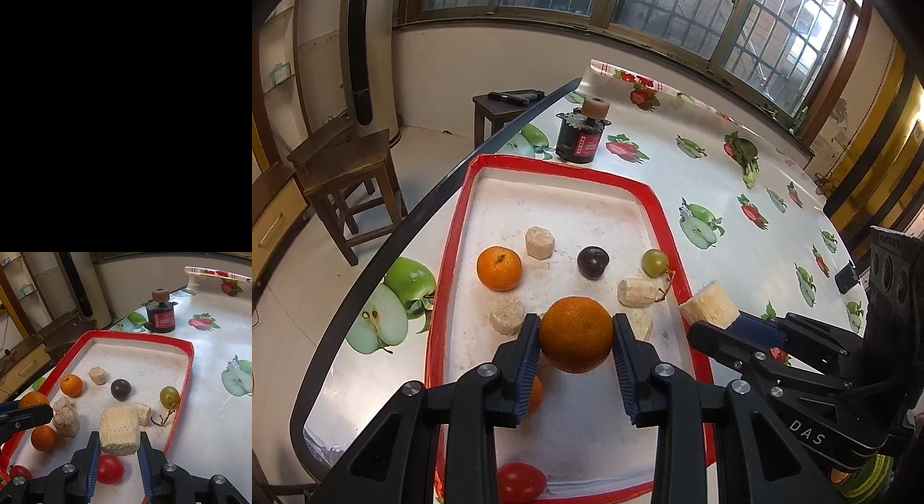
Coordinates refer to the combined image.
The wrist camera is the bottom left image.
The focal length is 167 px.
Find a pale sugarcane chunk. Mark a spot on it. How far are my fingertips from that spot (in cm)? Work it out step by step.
Where the fingertips would meet: pixel (119, 439), depth ≈ 12.9 cm
Pale sugarcane chunk: pixel (119, 433), depth ≈ 10.8 cm
Forward = object depth − fingertip depth = 10.8 − 12.9 = -2.1 cm
Right of the fingertips ≈ 0.0 cm
Down from the fingertips ≈ -1.0 cm
Distance = √(forward² + right² + down²) = √((-2.1)² + 0.0² + (-1.0)²) = 2.3 cm
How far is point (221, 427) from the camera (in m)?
0.172
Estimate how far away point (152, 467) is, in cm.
8.1
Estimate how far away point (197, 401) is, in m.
0.204
